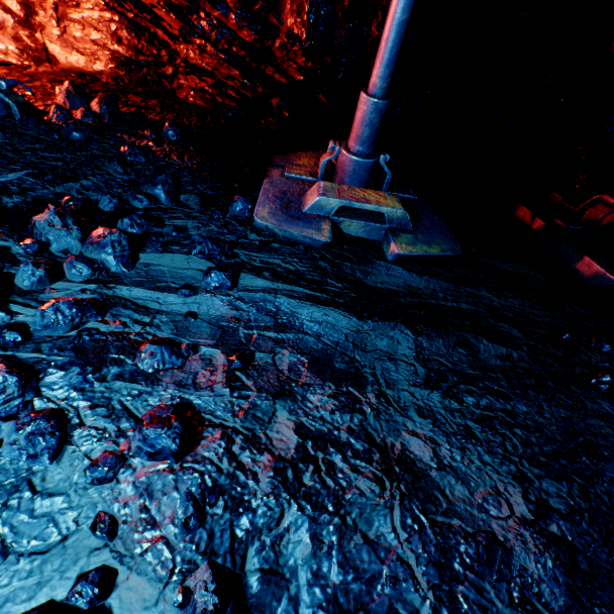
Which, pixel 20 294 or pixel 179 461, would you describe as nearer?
pixel 179 461

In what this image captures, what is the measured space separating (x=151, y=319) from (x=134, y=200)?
49.8 inches

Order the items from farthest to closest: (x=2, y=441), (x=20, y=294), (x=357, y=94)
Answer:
(x=357, y=94), (x=20, y=294), (x=2, y=441)

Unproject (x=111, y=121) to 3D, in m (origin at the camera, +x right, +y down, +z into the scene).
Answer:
(-1.95, -1.85, 3.28)

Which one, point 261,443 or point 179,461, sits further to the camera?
point 261,443

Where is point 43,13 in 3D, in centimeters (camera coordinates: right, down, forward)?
(-331, -369, 417)

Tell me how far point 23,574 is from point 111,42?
222 inches

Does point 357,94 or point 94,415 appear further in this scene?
point 357,94

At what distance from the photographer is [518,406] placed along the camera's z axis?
5.64 ft

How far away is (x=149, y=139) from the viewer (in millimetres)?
3189

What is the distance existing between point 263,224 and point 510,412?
1.99 metres

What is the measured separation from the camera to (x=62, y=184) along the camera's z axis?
2444 millimetres

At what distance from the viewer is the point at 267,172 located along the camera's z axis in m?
3.18

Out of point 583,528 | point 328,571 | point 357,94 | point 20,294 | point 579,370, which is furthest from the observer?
point 357,94

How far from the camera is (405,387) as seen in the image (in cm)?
171

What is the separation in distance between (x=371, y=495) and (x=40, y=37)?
252 inches

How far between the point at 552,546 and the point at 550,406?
77 cm

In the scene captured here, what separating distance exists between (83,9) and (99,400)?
5335mm

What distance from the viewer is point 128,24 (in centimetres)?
419

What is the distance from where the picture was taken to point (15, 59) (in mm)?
4278

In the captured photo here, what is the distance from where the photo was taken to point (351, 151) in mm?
2967

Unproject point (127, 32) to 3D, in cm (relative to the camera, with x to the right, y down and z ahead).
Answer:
(-230, -352, 424)

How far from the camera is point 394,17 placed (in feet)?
7.42
